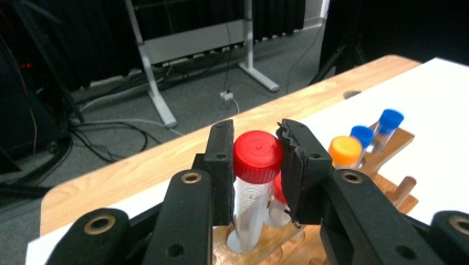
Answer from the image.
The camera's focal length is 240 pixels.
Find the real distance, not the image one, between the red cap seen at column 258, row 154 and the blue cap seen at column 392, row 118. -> Around 16.3 centimeters.
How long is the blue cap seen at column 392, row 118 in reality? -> Roughly 2.1 centimeters.
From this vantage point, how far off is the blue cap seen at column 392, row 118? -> The camera is 19.7 centimeters from the blue cap seen at column 392, row 118.
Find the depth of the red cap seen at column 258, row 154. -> Roughly 9.1 centimeters.
